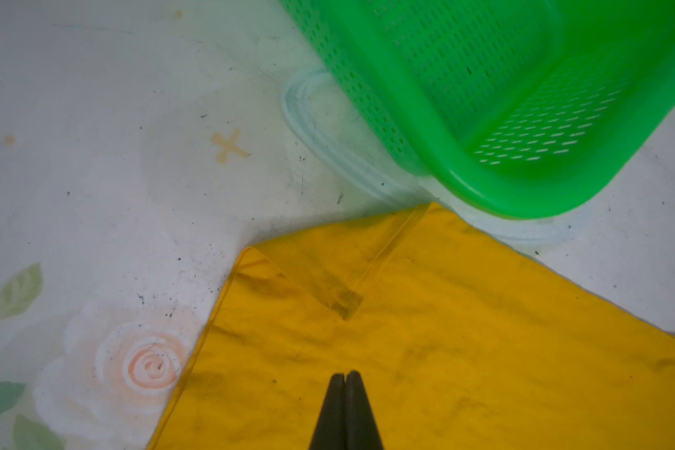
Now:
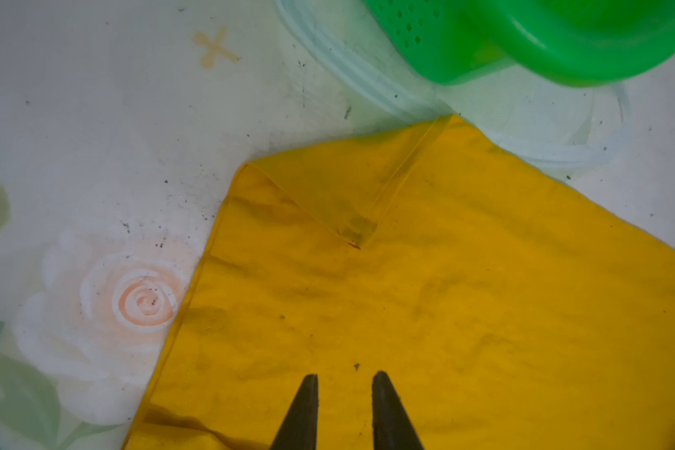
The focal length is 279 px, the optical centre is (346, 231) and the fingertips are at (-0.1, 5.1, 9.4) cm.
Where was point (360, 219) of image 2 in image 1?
[347, 293]
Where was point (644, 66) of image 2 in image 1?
[574, 204]
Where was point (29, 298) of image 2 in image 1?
[50, 363]
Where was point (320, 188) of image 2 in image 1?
[313, 267]
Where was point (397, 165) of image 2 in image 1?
[381, 246]
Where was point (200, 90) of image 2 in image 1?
[214, 181]
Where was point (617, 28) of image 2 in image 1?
[548, 173]
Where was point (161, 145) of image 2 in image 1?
[177, 228]
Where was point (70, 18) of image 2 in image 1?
[109, 123]
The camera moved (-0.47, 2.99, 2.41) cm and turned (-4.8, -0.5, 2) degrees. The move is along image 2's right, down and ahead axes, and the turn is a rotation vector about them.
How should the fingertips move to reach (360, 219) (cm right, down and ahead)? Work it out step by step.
Match in image 1: (347, 293)
Lens distortion: small, but non-square pixels can throw off triangulation
Depth ~ 16.6 cm
Right of the camera = (x - centre x) * depth / focal length = (360 - 346) * 16.6 / 279 = 0.8 cm
Down from the camera = (y - centre y) * depth / focal length = (219 - 231) * 16.6 / 279 = -0.7 cm
Offset = (right, down, depth) - fingertips = (0.8, -0.7, 16.6) - (-0.1, 5.1, 9.4) = (0.9, -5.8, 7.2) cm
Would the fingertips close on that exact spot? no
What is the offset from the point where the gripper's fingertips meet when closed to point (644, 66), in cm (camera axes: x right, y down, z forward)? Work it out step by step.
Match in image 1: (574, 204)
Lens distortion: small
Without the rotation = (574, 204) rotated by (4.8, 0.5, -2) degrees = (580, 172)
Parallax in y = 172 - 66 = 106 px
Pixels from centre = 172 - 231 = -59 px
Depth = (focal length * move down - pixels from centre * move ahead) / parallax = (279 * 2.99 - (-59) * 2.41) / 106 = (834.21 - (-142.19)) / 106 = 976.4 / 106 = 9.2 cm
Right of the camera ~ 9.9 cm
Down from the camera ~ -5.1 cm
Offset = (right, down, depth) - fingertips = (9.9, -5.1, 9.2) - (-0.1, 5.1, 9.4) = (10.0, -10.2, -0.2) cm
Would the fingertips close on that exact spot? no
